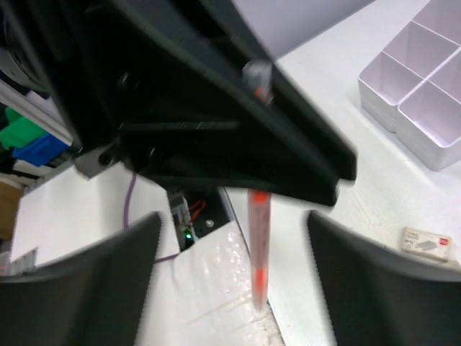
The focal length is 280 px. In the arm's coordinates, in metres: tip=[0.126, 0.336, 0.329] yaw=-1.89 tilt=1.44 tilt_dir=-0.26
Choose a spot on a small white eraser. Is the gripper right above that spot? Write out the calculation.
Small white eraser: at (428, 244)
Going straight down, the gripper lands at: (233, 211)
Offset right in the picture ≈ 0.141 m
Offset up in the picture ≈ 0.055 m (as if seen from straight overhead; perspective puts the point's pixel below the landing spot)
Picture right, in the arm's axes = (cos(yaw), sin(yaw)) = (cos(-1.89), sin(-1.89)) = (-0.314, -0.949)
Picture up, in the arm's axes = (-sin(yaw), cos(yaw)) = (0.949, -0.314)
Move = offset right × picture right + offset up × picture up = 0.141 × (-0.314, -0.949) + 0.055 × (0.949, -0.314) = (0.008, -0.151) m
New position = tip + move = (0.126, 0.336) + (0.008, -0.151) = (0.134, 0.185) m
Distance to move = √(0.008² + (-0.151)²) = 0.151 m
Lined up (within 0.02 m)? 0.151 ≥ 0.02, so no
